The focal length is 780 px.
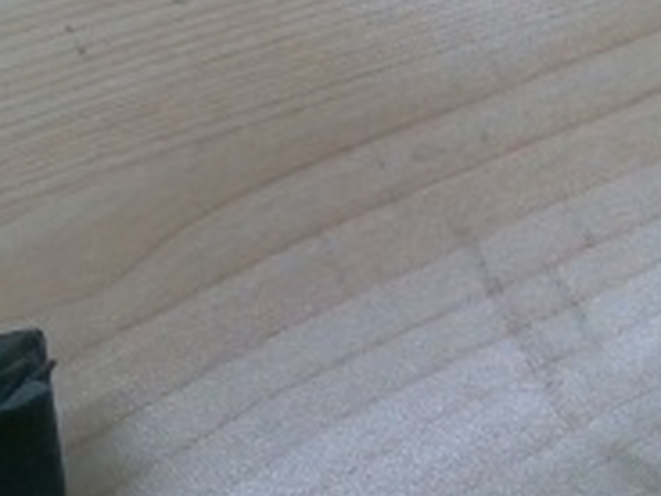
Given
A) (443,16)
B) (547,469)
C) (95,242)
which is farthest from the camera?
(443,16)

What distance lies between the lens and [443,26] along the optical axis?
135 mm

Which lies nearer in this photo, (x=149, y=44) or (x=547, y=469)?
(x=547, y=469)

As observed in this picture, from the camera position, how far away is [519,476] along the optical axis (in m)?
0.096

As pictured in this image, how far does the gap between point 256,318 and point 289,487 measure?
0.024 m

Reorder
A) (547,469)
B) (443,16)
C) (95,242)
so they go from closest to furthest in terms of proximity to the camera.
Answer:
(547,469) → (95,242) → (443,16)

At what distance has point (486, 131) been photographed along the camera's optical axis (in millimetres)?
124

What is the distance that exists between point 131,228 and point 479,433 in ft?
0.193

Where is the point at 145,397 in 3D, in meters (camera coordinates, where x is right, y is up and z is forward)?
(-0.025, -0.020, 0.104)

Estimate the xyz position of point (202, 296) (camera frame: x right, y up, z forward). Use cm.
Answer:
(-1.8, -0.7, 11.1)

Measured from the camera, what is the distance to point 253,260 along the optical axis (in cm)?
11.4

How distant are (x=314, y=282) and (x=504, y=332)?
0.091 ft

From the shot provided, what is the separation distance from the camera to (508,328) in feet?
0.350

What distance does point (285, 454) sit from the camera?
9.9cm

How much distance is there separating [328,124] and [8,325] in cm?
5.6

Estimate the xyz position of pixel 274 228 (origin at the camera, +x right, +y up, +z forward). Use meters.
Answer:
(-0.008, 0.003, 0.117)

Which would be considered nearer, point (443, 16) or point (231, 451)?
point (231, 451)

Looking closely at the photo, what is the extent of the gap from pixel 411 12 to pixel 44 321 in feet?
0.259

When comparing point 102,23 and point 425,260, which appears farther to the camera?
point 102,23

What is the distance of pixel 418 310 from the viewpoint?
108 mm

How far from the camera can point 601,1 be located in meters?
0.137

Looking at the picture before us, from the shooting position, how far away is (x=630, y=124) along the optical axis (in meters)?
0.123
